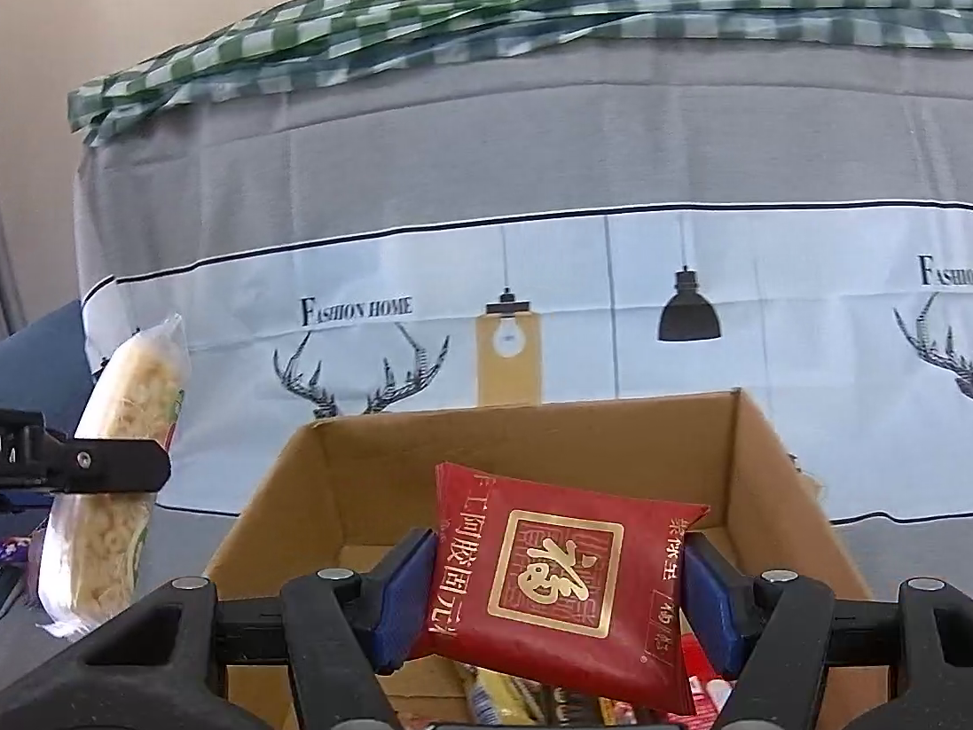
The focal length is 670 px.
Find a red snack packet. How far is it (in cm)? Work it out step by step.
Pixel: (553, 584)
Edges: (436, 567), (677, 607)
Size in the image = sqrt((677 - 436)**2 + (607 - 567)**2) = 244 px
Actual size ~ 4.8 cm
Depth = focal length * actual size / size in the image = 670 * 4.8 / 244 = 13.2 cm
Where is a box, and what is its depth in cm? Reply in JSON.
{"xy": [350, 484], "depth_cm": 42.4}
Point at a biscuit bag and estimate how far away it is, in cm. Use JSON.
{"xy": [94, 537], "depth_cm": 18.2}
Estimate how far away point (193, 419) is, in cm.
64.4
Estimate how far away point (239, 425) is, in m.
0.627
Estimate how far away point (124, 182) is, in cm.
60.4
